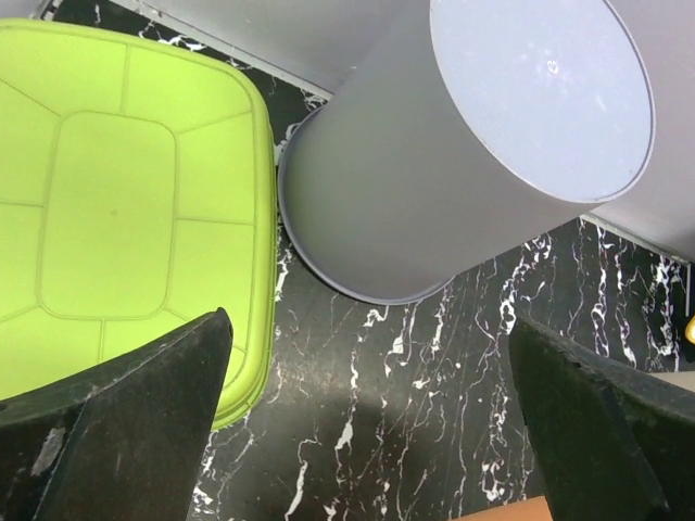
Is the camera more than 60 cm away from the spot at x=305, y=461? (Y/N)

N

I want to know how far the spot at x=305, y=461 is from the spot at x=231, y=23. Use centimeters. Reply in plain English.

I get 45.7 cm.

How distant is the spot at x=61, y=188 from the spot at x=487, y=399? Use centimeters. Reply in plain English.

About 47.1 cm apart.

